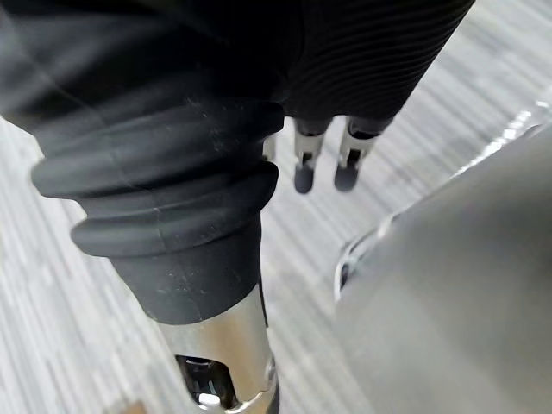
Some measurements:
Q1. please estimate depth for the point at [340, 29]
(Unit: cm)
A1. Depth: 6 centimeters.

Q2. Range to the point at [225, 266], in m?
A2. Its depth is about 0.06 meters.

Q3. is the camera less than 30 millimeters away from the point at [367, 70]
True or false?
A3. false

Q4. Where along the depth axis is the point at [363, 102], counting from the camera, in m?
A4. About 0.09 meters from the camera.

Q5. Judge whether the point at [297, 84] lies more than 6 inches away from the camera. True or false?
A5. false

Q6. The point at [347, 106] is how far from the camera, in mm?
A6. Estimated at 88 millimeters.

